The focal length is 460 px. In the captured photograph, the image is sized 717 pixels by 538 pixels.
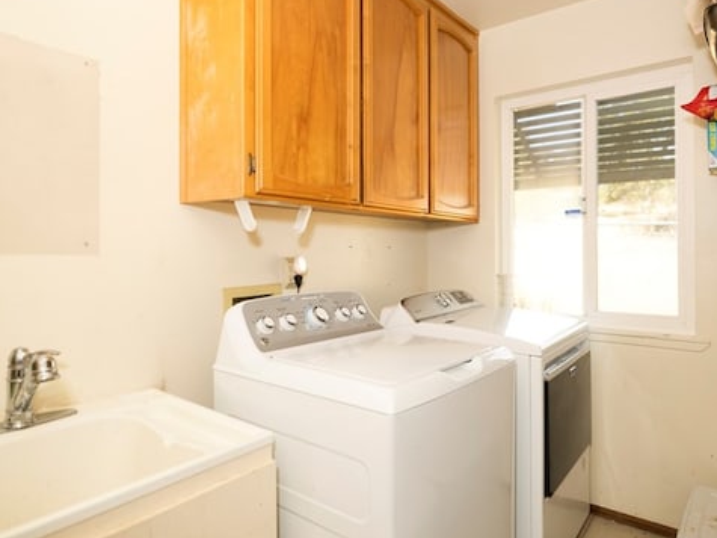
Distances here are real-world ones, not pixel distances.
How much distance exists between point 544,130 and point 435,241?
2.75ft

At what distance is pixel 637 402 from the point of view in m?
2.04

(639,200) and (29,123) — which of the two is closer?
(29,123)

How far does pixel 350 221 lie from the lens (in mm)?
2190

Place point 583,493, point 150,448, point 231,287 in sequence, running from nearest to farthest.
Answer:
point 150,448
point 231,287
point 583,493

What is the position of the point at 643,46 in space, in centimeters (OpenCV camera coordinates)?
(127, -99, 195)

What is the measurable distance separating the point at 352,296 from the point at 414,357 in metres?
0.49

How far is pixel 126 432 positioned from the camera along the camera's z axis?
1.24 meters

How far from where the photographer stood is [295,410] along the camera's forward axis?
1212mm

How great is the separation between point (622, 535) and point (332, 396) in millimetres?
1752

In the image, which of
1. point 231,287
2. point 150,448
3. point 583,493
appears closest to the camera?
point 150,448

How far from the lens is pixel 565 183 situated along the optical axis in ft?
7.41

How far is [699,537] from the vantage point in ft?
4.99

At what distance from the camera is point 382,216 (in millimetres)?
2309

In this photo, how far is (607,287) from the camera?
7.06 feet

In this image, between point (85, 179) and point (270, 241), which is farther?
point (270, 241)

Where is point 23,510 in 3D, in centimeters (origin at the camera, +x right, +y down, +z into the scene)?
(-73, 53, 107)

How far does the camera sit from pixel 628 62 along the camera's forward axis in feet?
6.55

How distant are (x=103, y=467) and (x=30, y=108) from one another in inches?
36.8

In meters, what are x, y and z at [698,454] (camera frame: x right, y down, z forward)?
(1.45, 0.79, 1.91)

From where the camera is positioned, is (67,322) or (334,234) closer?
(67,322)

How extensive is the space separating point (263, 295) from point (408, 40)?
47.8 inches

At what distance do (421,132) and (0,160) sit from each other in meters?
1.44
